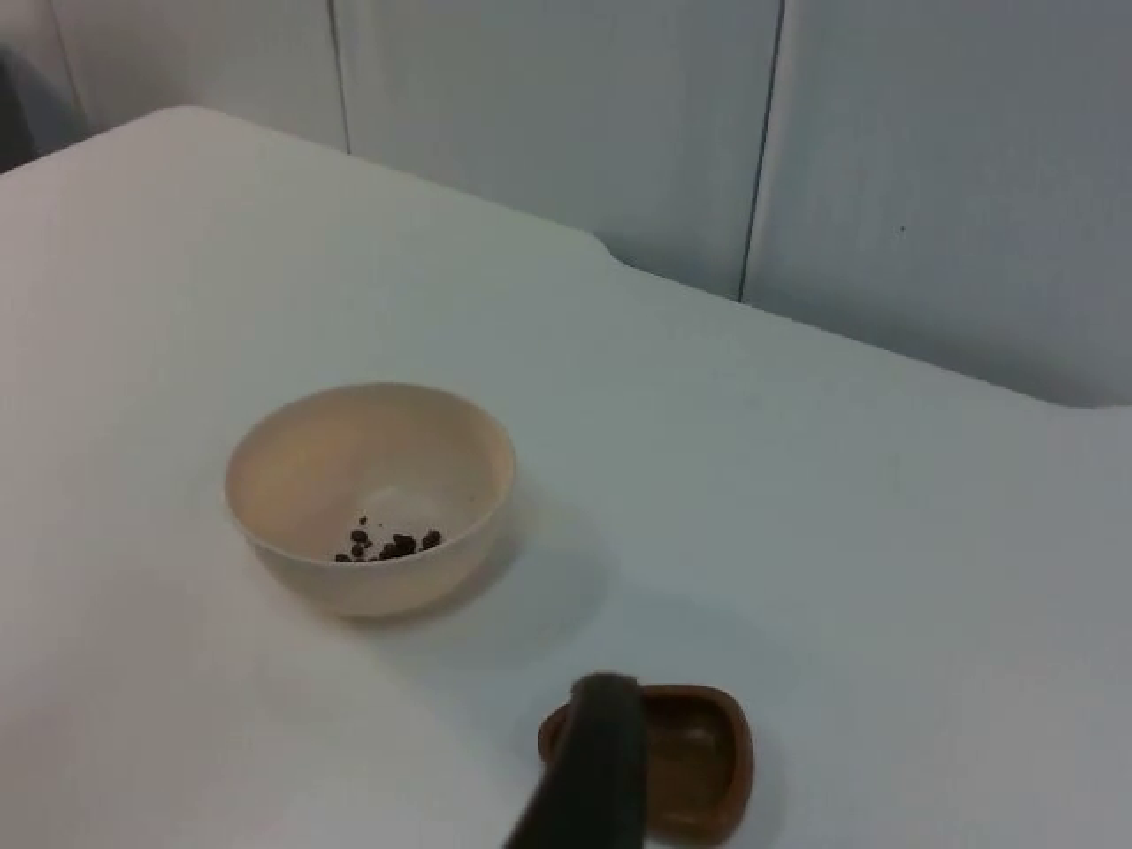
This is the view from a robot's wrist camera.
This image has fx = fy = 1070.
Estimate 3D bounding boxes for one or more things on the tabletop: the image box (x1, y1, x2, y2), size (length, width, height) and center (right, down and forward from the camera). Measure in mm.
- beige plastic bowl: [225, 384, 515, 617]; [139, 135, 68]; [-98, 49, 571] mm

